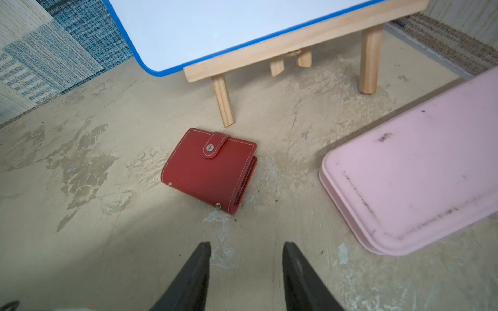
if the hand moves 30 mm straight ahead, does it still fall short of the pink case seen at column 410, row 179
yes
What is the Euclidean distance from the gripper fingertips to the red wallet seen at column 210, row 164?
129 mm
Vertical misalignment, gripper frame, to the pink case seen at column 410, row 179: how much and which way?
up: 8 mm
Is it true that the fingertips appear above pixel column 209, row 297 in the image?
yes
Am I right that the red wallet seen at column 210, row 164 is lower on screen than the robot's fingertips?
no
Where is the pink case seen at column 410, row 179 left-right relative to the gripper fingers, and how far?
right: 131 mm
